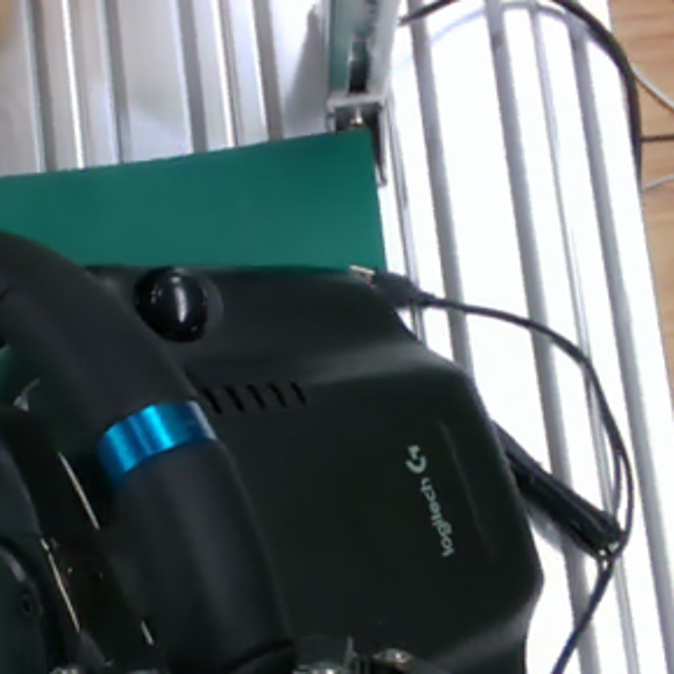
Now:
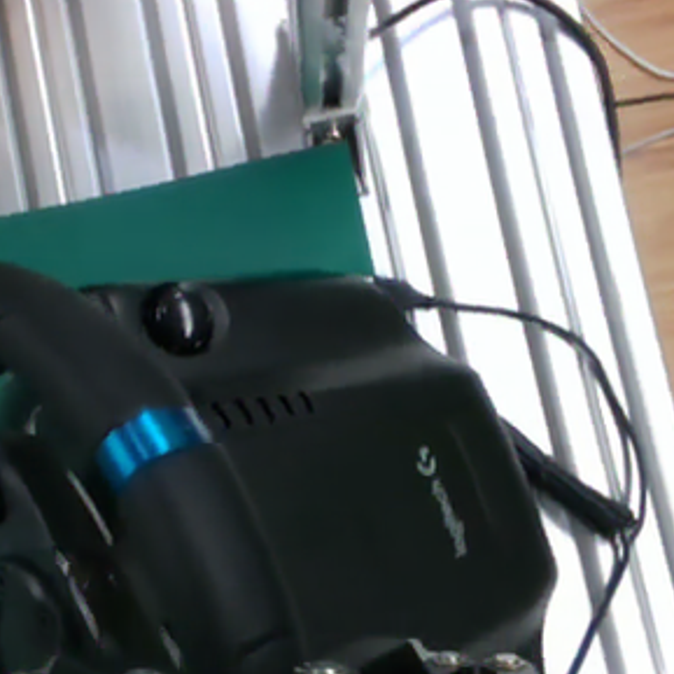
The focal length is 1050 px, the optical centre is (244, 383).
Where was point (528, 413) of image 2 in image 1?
[528, 427]
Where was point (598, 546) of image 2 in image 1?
[584, 560]
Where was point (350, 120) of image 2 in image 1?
[375, 108]
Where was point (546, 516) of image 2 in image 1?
[534, 525]
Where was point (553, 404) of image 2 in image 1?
[555, 418]
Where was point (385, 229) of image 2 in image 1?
[401, 222]
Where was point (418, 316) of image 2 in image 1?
[426, 315]
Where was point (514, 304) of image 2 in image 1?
[524, 312]
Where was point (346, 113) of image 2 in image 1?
[371, 100]
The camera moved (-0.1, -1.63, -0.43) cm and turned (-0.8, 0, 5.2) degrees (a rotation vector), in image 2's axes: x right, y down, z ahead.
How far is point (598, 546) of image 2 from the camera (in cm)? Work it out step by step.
Same point in image 1: (584, 560)
Lens distortion: small
Without the rotation = (584, 560) rotated by (0.8, 0, -5.2) degrees = (597, 514)
Parallax in y = 514 - 546 = -32 px
Pixels from centre = 514 - 383 = 131 px
Depth = (focal length * move down - pixels from centre * move ahead) / parallax = (1050 * (-1.63) - 131 * (-0.43)) / (-32) = (-1711.5 - (-56.33)) / (-32) = -1655.17 / (-32) = 51.7 cm
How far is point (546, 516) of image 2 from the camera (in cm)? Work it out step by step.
Same point in image 1: (534, 525)
Lens distortion: small
Without the rotation = (534, 525) rotated by (0.8, 0, -5.2) degrees = (545, 483)
Parallax in y = 483 - 516 = -33 px
Pixels from centre = 483 - 383 = 100 px
Depth = (focal length * move down - pixels from centre * move ahead) / parallax = (1050 * (-1.63) - 100 * (-0.43)) / (-33) = (-1711.5 - (-43)) / (-33) = -1668.5 / (-33) = 50.6 cm
